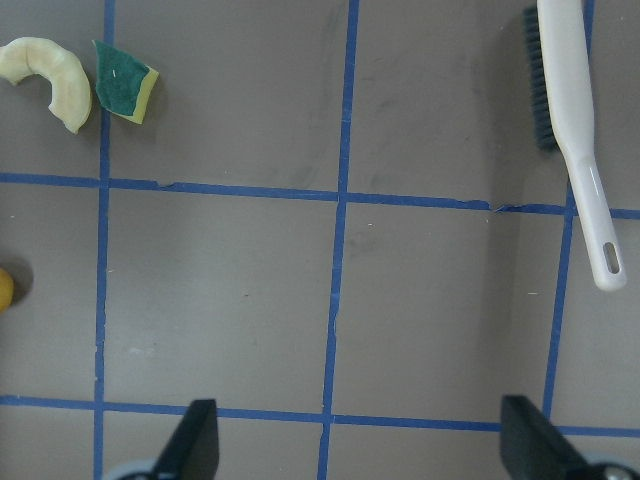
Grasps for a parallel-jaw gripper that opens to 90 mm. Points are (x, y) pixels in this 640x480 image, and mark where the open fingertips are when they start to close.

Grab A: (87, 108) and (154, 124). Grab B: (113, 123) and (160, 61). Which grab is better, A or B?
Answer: B

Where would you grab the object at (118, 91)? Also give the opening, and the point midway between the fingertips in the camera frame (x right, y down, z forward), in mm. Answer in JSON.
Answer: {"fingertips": [[104, 119], [139, 49]], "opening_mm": 78, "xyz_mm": [-204, -153, 462]}

